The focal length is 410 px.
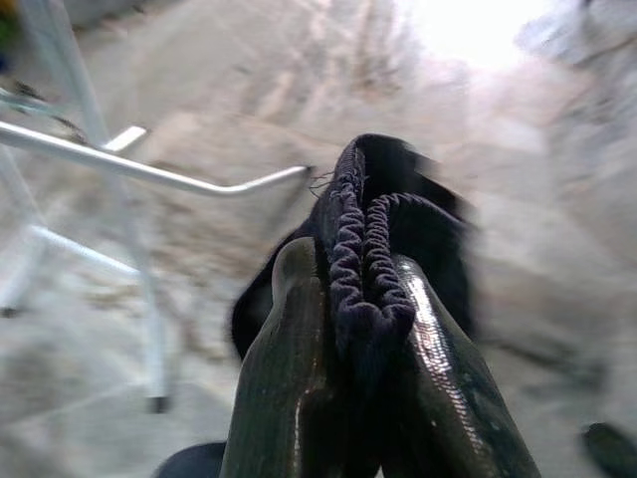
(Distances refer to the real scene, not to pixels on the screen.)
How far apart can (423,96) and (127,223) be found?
2.387ft

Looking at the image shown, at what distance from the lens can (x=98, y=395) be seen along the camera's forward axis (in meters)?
0.808

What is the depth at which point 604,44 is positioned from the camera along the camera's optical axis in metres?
0.946

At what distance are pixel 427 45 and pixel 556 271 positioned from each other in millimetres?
670

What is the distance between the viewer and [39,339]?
2.892 ft

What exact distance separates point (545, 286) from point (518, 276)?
2.21 inches

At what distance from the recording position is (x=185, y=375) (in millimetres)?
780

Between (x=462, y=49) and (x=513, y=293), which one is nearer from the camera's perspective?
(x=513, y=293)

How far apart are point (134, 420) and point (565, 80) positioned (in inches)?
46.11

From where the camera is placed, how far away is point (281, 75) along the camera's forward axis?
3.726 feet

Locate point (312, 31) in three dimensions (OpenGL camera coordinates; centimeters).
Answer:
(-2.7, 61.9, -120.8)

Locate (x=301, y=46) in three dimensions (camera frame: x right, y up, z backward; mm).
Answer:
(-58, 561, -1182)

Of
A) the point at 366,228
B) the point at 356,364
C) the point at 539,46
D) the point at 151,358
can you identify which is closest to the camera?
the point at 356,364

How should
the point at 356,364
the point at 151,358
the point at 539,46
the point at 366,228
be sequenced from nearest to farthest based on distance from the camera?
the point at 356,364 → the point at 366,228 → the point at 151,358 → the point at 539,46

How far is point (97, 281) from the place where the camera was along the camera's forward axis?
2.992 ft

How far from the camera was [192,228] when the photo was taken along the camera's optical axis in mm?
924

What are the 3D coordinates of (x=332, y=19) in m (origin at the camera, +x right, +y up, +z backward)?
(0.036, 0.658, -1.214)

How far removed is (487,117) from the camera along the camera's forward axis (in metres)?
0.915

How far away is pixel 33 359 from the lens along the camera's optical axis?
2.841 ft

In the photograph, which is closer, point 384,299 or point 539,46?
point 384,299

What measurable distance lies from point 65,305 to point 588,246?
110.8cm

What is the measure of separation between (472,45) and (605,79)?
31.6cm

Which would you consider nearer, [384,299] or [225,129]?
[384,299]
